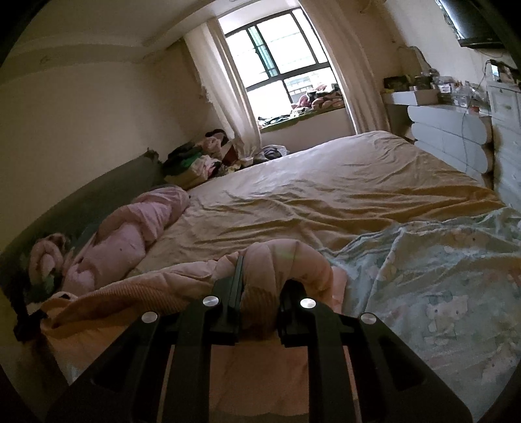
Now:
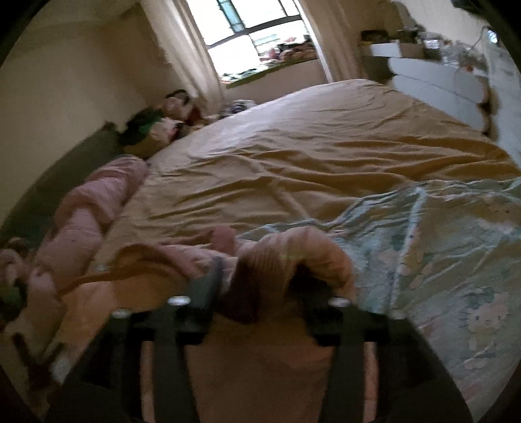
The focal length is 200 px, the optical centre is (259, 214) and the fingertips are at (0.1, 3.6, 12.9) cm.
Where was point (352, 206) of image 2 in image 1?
[353, 240]
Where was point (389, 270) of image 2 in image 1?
[371, 278]
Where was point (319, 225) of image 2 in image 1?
[330, 253]
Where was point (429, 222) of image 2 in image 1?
[404, 250]
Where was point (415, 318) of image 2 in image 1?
[386, 307]
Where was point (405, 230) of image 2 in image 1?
[386, 255]
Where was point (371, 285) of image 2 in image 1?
[358, 286]
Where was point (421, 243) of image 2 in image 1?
[395, 262]
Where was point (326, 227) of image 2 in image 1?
[335, 254]
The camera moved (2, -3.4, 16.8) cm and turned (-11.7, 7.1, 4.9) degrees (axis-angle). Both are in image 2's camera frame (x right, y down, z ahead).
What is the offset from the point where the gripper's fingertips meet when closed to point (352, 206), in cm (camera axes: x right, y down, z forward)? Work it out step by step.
In image 1: (353, 240)
Lens distortion: too large to triangulate
Estimated depth ≈ 30.0 cm
Right of the camera ≈ 15.2 cm
Down from the camera ≈ -1.2 cm
Offset = (right, down, depth) - fingertips = (15.2, -1.2, 30.0) - (0.1, 3.6, 12.9) = (15.1, -4.8, 17.1) cm
Between the fingers? no
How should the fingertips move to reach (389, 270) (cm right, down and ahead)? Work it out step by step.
In image 1: (371, 278)
Lens distortion: significant, but it mostly cancels in the depth
Without the rotation = (371, 278) rotated by (11.7, -7.1, -4.9) degrees = (340, 225)
Shift in x = 340 - 389 = -49 px
Pixels from centre = 340 - 259 = 81 px
Depth = (focal length · move right - pixels from centre · move ahead) / shift = (200 · 2 - 81 · 16.8) / (-49) = (400 - 1360.8) / (-49) = -960.8 / (-49) = 19.6 cm
Right of the camera ≈ 15.7 cm
Down from the camera ≈ 6.8 cm
Offset = (right, down, depth) - fingertips = (15.7, 6.8, 19.6) - (0.1, 3.6, 12.9) = (15.6, 3.2, 6.7) cm
Between the fingers? no
